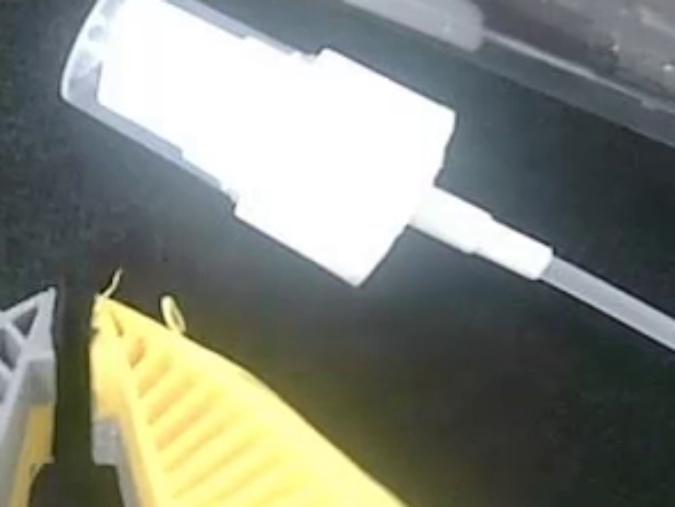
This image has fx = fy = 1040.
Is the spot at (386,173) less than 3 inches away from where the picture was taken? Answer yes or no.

No

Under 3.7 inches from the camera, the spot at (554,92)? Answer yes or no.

No

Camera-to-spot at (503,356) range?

6.0 inches

